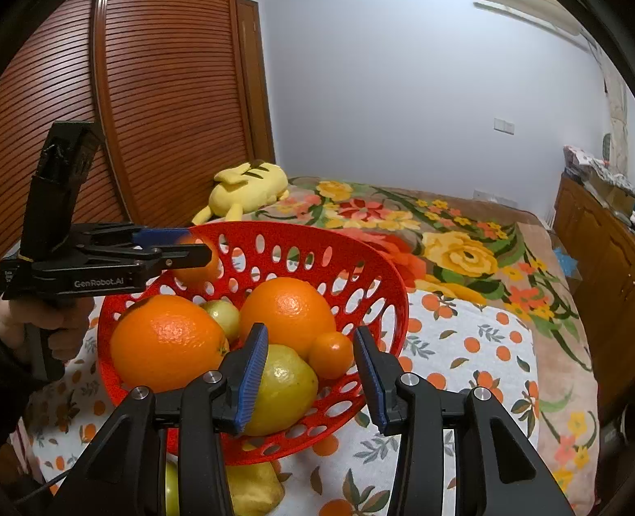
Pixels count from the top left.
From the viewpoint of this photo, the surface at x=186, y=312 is 13.8cm away.
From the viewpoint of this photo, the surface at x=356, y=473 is 13.8cm away.
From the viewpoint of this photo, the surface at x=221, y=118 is 95.8cm away.
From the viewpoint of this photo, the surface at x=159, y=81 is 60.9cm away.
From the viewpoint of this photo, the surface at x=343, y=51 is 145.1cm away.
